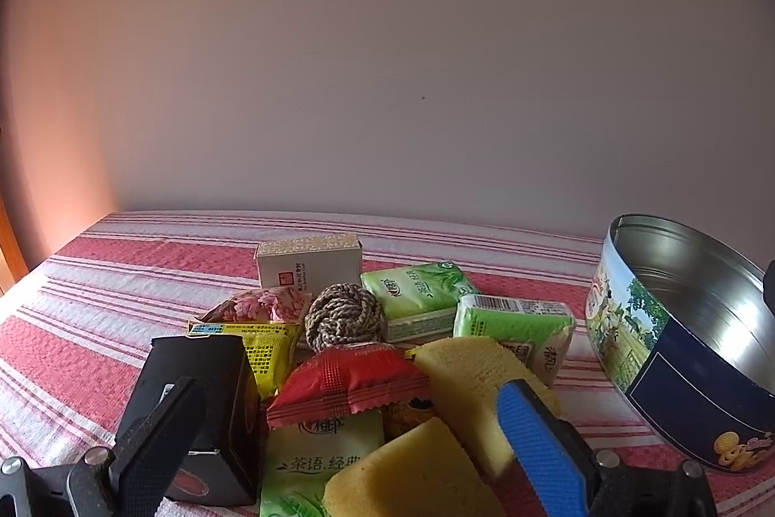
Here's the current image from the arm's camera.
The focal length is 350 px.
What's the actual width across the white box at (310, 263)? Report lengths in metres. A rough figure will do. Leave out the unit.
0.04

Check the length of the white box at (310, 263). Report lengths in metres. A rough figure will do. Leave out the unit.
0.08

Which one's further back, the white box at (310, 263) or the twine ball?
white box

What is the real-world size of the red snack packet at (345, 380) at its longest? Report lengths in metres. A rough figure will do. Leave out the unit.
0.05

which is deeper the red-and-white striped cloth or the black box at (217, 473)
red-and-white striped cloth

